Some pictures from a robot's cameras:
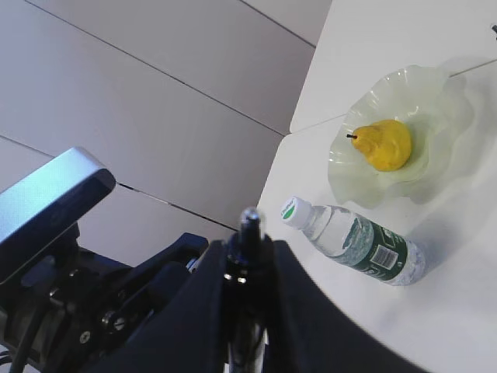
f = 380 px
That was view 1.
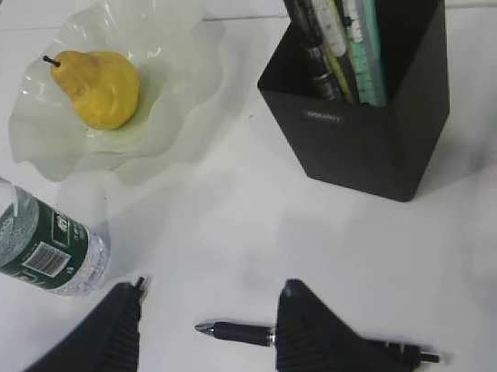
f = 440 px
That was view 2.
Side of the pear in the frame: left.
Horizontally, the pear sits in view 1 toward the right.
